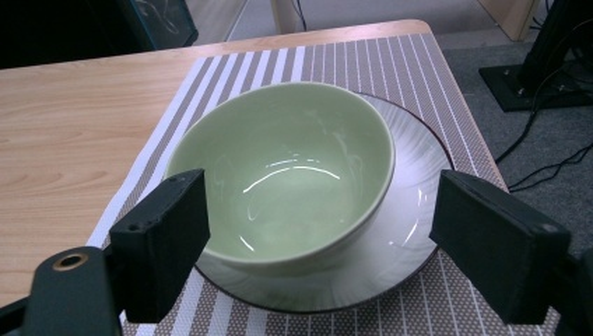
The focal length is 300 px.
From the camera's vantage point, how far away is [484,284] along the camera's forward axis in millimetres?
74

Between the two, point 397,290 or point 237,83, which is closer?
point 397,290

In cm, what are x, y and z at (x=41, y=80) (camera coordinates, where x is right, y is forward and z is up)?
(-38.2, 45.4, 13.3)

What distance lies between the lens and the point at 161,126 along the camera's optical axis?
32.1 centimetres

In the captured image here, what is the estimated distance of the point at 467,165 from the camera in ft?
0.733

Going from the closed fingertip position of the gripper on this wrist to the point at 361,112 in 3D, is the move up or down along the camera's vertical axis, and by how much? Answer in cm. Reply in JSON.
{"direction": "up", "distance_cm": 4.1}

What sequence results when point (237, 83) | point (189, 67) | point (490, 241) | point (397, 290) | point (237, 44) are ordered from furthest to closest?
point (237, 44) > point (189, 67) > point (237, 83) > point (397, 290) > point (490, 241)

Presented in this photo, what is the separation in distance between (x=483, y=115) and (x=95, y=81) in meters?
1.246

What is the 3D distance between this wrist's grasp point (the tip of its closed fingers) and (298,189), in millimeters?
102

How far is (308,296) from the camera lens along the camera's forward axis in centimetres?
15.5

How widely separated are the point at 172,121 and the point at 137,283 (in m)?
0.285

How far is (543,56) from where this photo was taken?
3.590 ft

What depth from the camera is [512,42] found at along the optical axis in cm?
145.6

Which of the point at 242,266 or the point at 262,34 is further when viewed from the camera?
the point at 262,34

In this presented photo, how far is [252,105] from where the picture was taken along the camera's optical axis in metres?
0.201

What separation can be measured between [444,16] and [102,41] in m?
1.773

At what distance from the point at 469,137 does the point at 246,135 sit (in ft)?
0.575

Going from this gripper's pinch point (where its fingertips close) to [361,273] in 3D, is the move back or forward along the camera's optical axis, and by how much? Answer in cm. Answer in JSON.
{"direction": "forward", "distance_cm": 5.3}

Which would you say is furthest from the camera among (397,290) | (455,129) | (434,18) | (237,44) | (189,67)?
(434,18)

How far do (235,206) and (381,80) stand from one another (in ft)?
0.669

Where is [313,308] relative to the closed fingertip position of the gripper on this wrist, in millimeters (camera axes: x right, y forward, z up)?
(0, 33, -59)

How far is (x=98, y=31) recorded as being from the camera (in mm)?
1242

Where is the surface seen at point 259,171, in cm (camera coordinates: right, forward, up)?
(-2.6, 21.8, -0.2)

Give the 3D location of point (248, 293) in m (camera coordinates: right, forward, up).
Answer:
(-0.025, 0.159, -0.065)

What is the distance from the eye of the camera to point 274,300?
15.4 cm

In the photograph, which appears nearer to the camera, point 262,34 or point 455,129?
point 455,129

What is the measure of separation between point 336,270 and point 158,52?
0.428 meters
